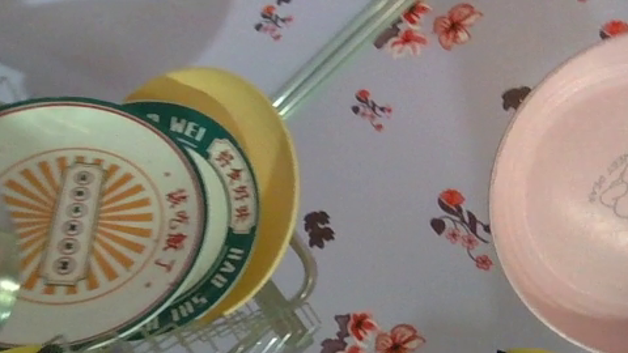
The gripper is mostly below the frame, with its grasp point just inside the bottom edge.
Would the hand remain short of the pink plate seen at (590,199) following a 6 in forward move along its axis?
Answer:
Yes.
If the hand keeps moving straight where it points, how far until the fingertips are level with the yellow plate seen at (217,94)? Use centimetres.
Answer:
31 cm.
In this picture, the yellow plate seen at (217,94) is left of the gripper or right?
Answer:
Left.
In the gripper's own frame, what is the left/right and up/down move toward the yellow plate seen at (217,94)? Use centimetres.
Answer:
Left by 5 cm, down by 6 cm.
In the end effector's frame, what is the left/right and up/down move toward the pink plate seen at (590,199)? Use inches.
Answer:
Right by 8 in, down by 4 in.
